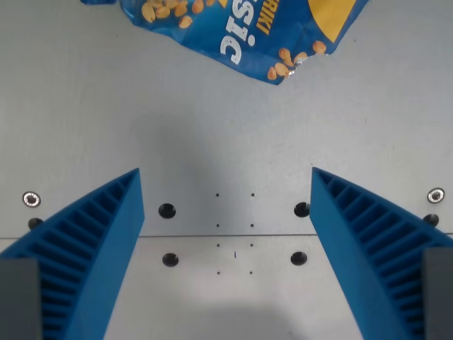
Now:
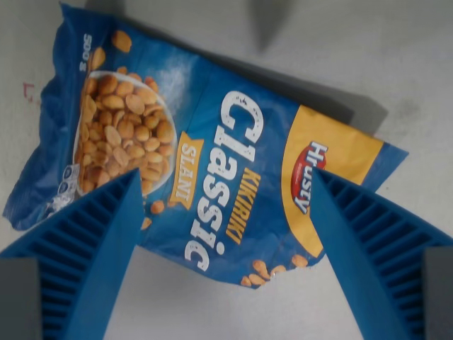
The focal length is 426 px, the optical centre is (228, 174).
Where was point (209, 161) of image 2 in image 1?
out of view
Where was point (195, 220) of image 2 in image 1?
[230, 16]
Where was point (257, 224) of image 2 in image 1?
[284, 14]
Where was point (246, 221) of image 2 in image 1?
[274, 13]
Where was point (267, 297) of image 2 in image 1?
[288, 106]
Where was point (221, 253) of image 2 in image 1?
[252, 44]
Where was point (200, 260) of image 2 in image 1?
[234, 53]
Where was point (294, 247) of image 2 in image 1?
[315, 33]
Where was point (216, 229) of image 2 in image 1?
[248, 24]
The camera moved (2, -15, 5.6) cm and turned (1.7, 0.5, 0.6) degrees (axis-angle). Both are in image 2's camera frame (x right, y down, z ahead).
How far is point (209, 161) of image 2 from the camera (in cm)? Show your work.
Match in image 1: out of view, so can't triangulate
Depth ≈ 28.0 cm
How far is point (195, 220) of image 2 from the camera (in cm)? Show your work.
Match in image 1: (230, 16)
Lens distortion: small
Without the rotation = (230, 16) rotated by (-1.7, -0.5, -0.6) degrees = (225, 30)
Parallax in y = 30 - 220 = -190 px
Pixels from centre = 30 - 174 = -144 px
Depth = (focal length · move down - pixels from centre · move ahead) / parallax = (426 · (-15) - (-144) · 5.6) / (-190) = (-6390 - (-806.4)) / (-190) = -5583.6 / (-190) = 29.4 cm
